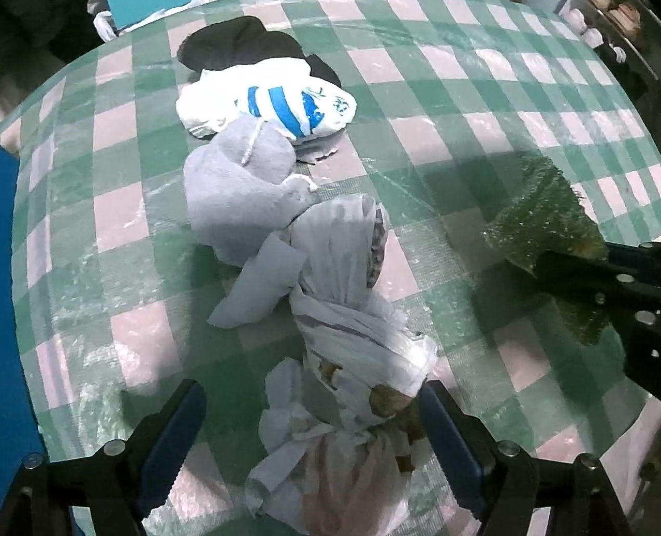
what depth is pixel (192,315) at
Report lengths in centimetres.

13.6 centimetres.

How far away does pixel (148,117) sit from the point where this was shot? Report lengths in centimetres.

15.9 centimetres.

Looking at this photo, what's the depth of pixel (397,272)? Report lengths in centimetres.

15.7 centimetres.

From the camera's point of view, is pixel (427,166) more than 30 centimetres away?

No.

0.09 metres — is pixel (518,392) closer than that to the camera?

No.

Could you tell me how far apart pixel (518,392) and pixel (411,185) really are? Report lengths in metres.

0.128 metres.

